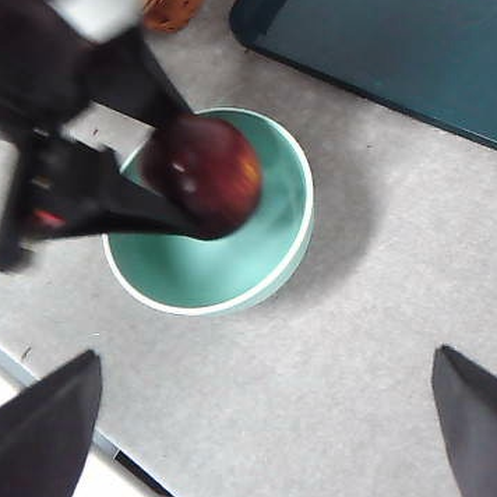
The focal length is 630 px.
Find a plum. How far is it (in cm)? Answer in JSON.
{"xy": [204, 175], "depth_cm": 28.5}
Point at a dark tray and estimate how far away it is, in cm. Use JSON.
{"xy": [479, 17], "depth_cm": 39.1}
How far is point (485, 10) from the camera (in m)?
0.392
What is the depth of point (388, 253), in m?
0.354
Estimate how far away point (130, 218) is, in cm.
26.0
